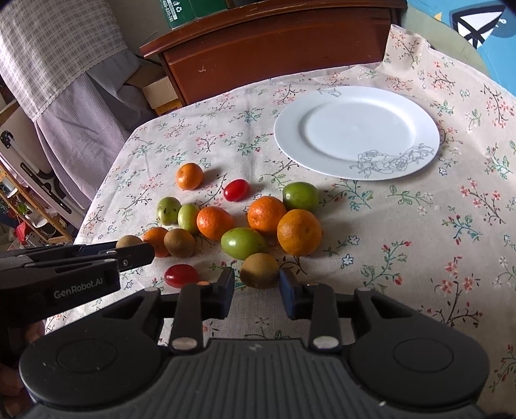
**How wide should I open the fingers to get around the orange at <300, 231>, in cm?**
About 3.4 cm across.

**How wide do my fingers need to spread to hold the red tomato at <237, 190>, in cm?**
I'd put it at 2.7 cm.

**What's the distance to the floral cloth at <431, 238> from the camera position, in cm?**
Maybe 15.6 cm.

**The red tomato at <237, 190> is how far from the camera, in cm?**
Estimated at 23.8 cm.

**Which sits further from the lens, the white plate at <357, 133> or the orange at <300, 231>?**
The white plate lies farther out.

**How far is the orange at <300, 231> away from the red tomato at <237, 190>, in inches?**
Close to 3.7 in.

